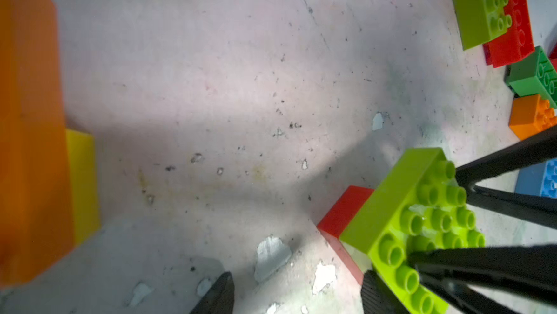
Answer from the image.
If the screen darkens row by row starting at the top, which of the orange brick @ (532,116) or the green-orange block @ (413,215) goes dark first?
the orange brick
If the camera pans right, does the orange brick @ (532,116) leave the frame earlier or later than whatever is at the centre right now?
later
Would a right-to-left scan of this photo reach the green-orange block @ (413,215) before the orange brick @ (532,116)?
no
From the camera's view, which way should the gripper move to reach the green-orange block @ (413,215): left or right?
right
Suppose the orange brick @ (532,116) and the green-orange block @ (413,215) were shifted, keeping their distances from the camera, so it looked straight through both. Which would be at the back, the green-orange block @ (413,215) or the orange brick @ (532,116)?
the orange brick
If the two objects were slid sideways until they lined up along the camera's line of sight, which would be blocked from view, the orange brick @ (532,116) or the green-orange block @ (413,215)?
the orange brick
